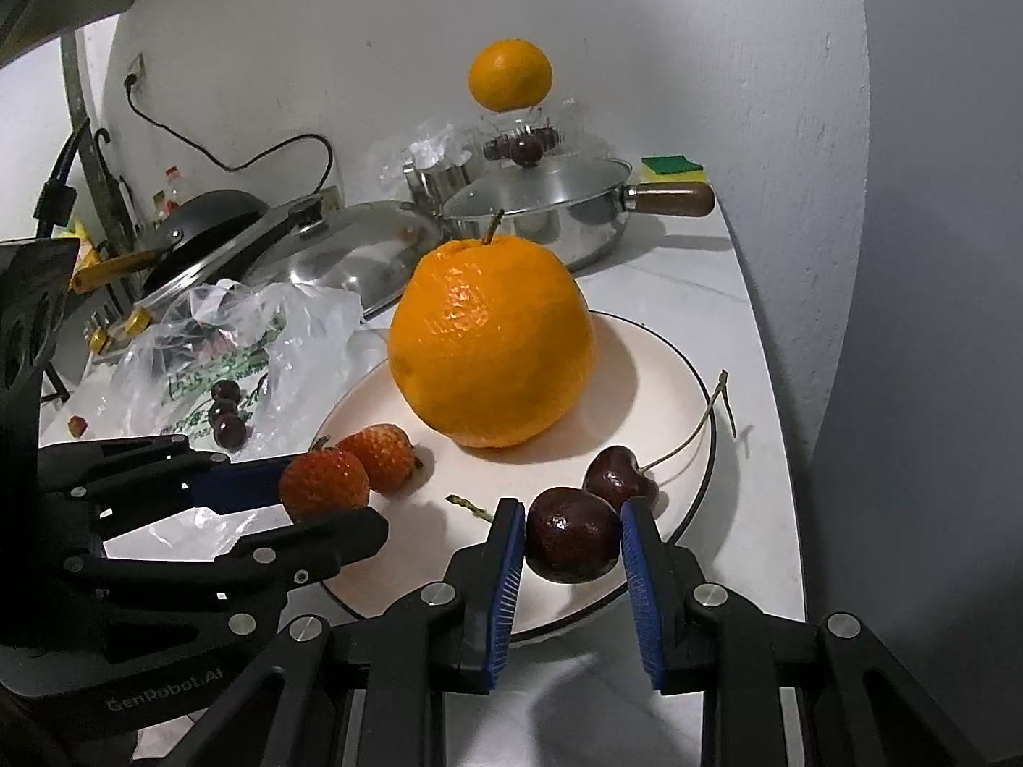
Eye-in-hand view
### In the camera image, which one lacks the other on its right side: the orange @ column 491, row 336 or the strawberry @ column 326, row 480?
[A] the orange
[B] the strawberry
A

### Tapping the orange @ column 491, row 336 on its left side as the camera sees it: will that move the orange @ column 491, row 336 away from the strawberry @ column 326, row 480?
[A] yes
[B] no
A

### Trimming the image upward from its lower edge, which of the strawberry @ column 326, row 480 or the orange @ column 491, row 336 is the last to be trimmed off?
[A] the orange
[B] the strawberry
A

